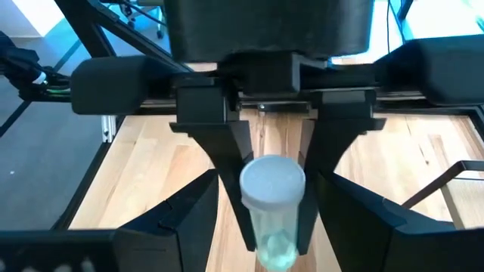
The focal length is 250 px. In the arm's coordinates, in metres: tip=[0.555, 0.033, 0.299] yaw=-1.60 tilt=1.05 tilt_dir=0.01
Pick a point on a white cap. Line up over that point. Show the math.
White cap: at (273, 200)
Spot straight below the gripper: (270, 178)
Gap right in the picture: about 0.000 m
Gap up in the picture: about -0.014 m
Picture right, in the arm's axes = (cos(yaw), sin(yaw)) = (cos(-1.60), sin(-1.60)) = (-0.029, -1.000)
Picture up, in the arm's axes = (-sin(yaw), cos(yaw)) = (1.000, -0.029)
Move = gap right * picture right + gap up * picture up = 0.000 * (-0.029, -1.000) + (-0.014) * (1.000, -0.029) = (-0.014, 0.000) m
Target = tip + move = (0.555, 0.033) + (-0.014, 0.000) = (0.541, 0.033) m
Length of the move = sqrt((-0.014)^2 + 0.000^2) = 0.014 m
Lined up before moving (within 0.02 m)? 0.014 < 0.02, so yes
